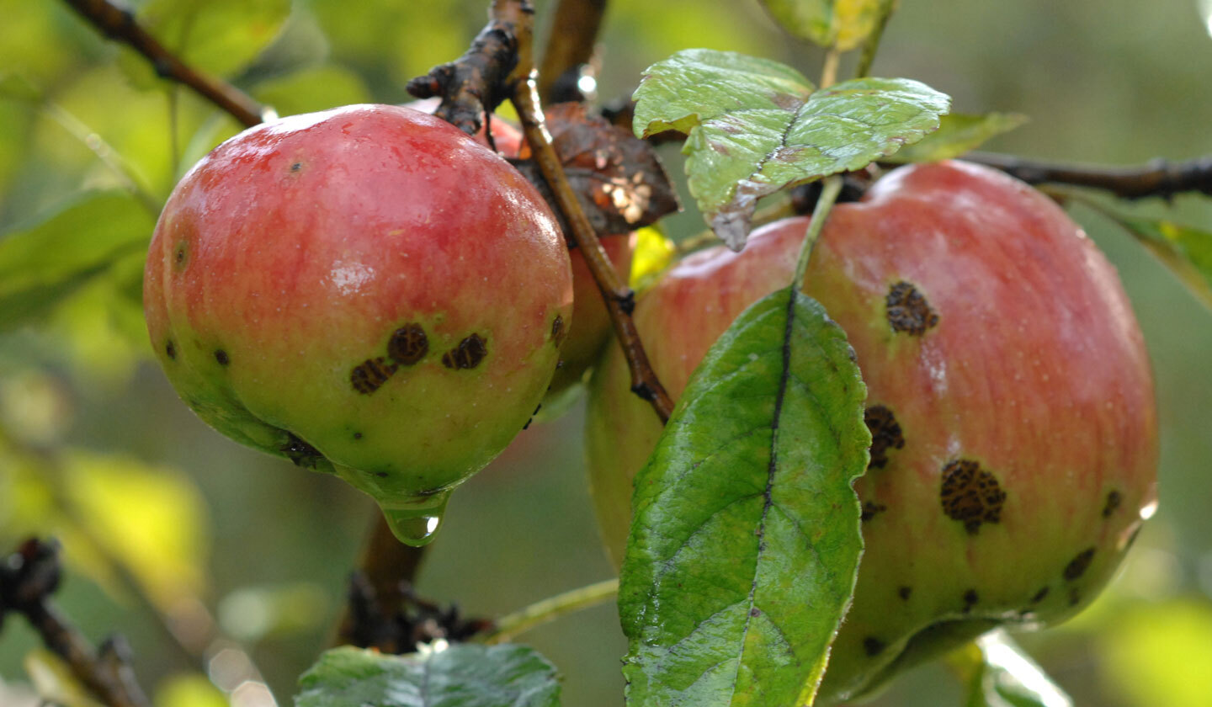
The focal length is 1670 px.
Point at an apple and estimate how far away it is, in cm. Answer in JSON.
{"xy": [363, 299], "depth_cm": 22.8}
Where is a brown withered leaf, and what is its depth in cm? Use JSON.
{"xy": [603, 171], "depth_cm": 28.2}
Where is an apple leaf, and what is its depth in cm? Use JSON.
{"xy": [773, 128], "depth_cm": 22.9}
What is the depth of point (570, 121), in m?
0.290
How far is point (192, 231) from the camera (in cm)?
23.7
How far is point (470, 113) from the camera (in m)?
0.257
